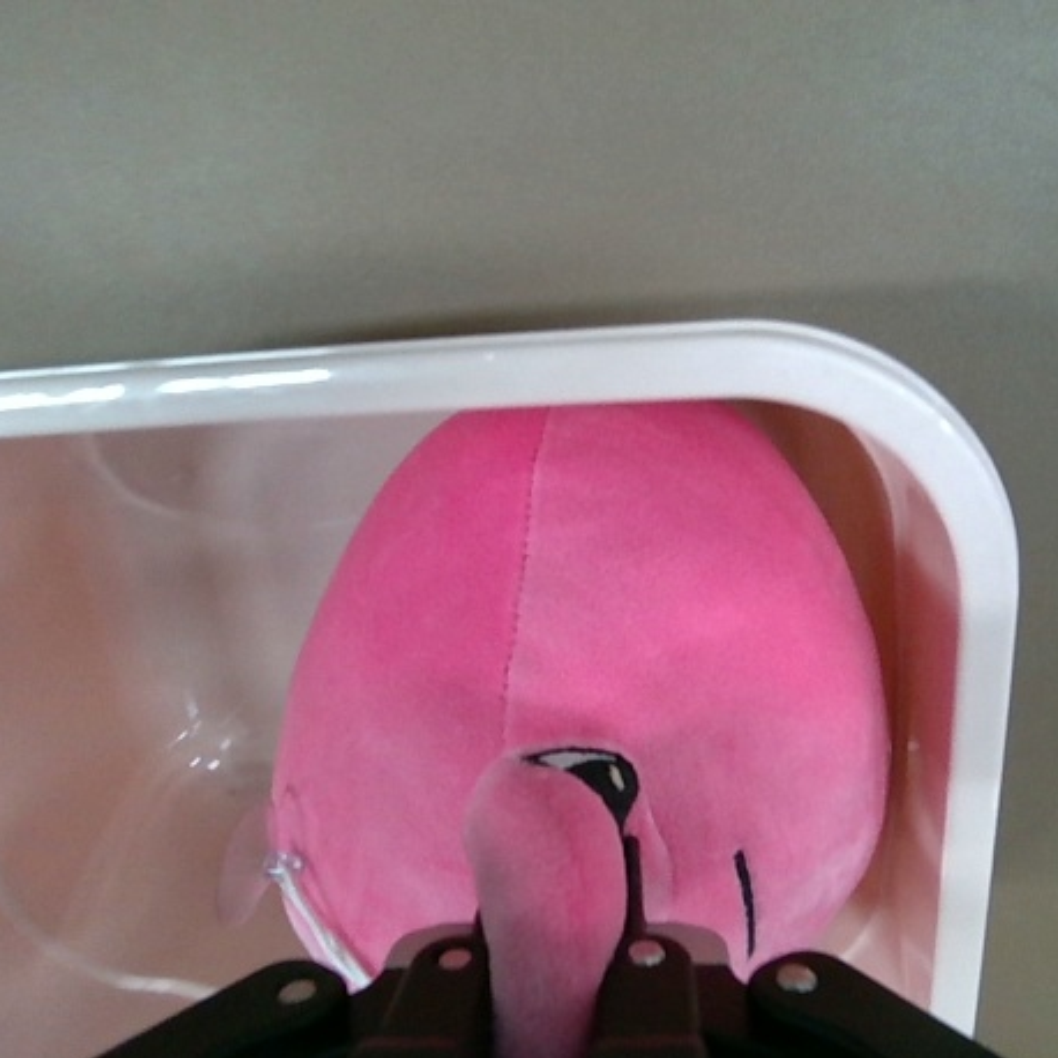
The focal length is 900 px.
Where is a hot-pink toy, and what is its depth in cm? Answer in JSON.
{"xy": [580, 601], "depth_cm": 17.8}
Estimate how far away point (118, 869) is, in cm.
34.8
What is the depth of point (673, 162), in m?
0.287
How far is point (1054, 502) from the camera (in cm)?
31.9
